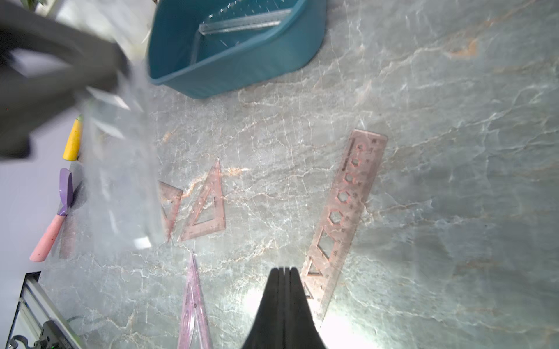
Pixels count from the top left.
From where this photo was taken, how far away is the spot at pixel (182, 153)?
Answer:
Maybe 29.5 centimetres.
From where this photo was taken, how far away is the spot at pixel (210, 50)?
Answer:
Maybe 30.0 centimetres.
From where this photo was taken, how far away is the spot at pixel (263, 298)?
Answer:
Maybe 7.3 centimetres.
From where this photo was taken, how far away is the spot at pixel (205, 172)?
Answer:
Maybe 26.4 centimetres.
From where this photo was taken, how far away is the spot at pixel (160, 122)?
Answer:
Maybe 33.9 centimetres.
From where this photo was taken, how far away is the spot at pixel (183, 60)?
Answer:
Maybe 29.9 centimetres.
